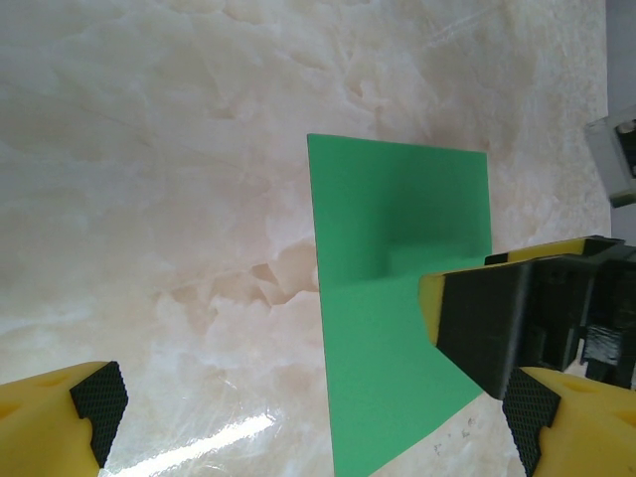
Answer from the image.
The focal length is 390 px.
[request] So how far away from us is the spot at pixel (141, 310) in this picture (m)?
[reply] ~0.142 m
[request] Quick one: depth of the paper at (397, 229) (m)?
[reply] ~0.240 m
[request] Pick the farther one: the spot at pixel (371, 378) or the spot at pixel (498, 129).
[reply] The spot at pixel (498, 129)
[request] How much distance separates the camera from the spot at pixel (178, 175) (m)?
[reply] ~0.152 m
